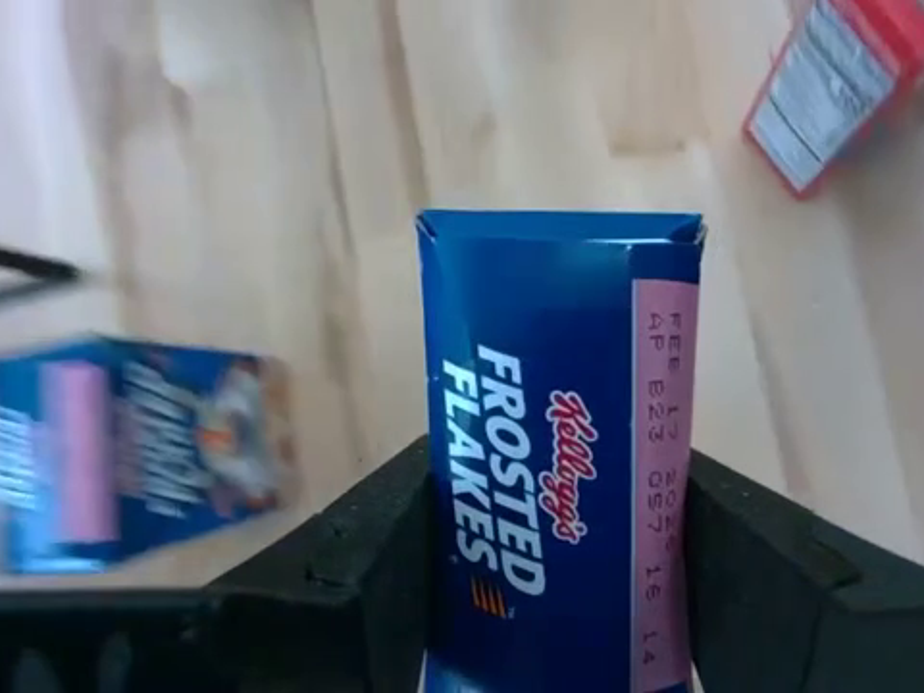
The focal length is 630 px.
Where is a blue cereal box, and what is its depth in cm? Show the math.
Location: (559, 289)
Endpoints: (432, 451), (688, 451)
Apparent span = 688 − 432 = 256 px
True span ≈ 3.5 cm
Distance = focal length × true span / apparent span = 630 × 3.5 / 256 = 8.6 cm
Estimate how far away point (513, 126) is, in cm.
29.8
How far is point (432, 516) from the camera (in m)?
0.089
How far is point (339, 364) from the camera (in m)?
0.305
